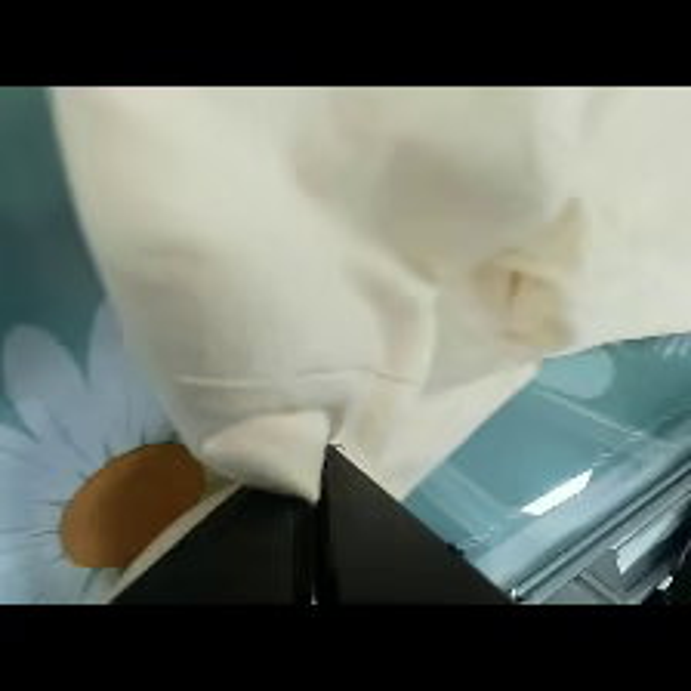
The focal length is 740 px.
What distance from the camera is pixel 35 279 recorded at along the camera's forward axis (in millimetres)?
141

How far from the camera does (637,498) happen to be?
48.0cm

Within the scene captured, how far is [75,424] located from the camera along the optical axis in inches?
6.50

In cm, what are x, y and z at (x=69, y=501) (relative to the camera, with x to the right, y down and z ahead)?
(-5.9, 3.4, 17.5)

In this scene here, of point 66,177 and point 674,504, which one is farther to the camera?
point 674,504

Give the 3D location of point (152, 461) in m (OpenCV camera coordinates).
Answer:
(-0.042, 0.026, 0.186)

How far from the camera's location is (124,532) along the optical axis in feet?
0.625

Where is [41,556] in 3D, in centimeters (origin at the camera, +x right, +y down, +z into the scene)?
(-6.7, 4.8, 17.8)

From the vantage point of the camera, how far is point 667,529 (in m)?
0.581

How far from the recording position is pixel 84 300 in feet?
0.491

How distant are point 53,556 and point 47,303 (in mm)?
70

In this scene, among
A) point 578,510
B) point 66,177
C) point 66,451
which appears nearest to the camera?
point 66,177

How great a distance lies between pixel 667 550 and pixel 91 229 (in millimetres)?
611

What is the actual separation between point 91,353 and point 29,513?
0.146ft

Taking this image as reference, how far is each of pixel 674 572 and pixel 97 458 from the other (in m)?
0.601

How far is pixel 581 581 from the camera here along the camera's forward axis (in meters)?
0.425

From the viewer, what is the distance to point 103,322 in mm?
156

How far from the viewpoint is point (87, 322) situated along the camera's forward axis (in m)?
0.153

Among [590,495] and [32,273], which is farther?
[590,495]

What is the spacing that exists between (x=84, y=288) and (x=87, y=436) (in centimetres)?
3.8

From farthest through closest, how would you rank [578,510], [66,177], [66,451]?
[578,510] → [66,451] → [66,177]

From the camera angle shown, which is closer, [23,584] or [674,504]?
[23,584]
